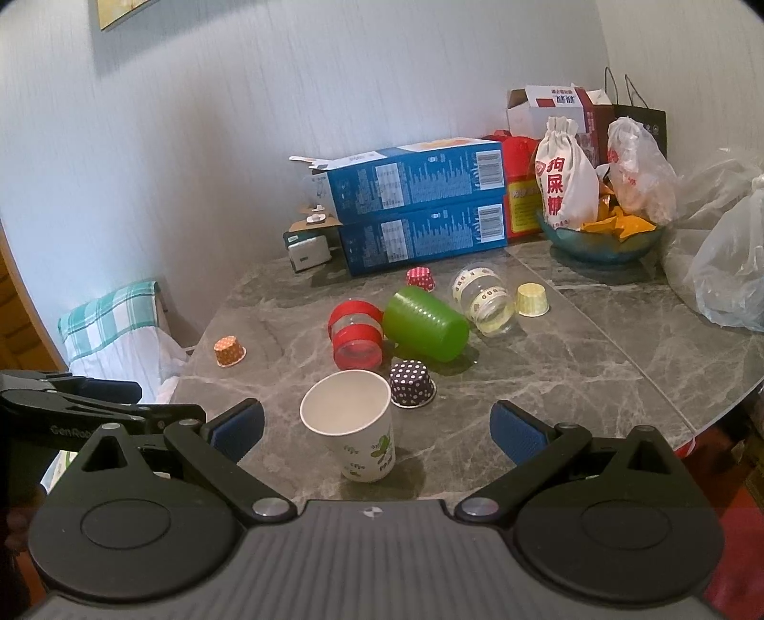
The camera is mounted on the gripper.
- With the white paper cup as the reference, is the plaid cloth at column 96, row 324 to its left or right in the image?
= left
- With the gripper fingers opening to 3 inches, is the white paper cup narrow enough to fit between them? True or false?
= true
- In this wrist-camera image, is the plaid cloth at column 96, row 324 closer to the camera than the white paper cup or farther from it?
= farther
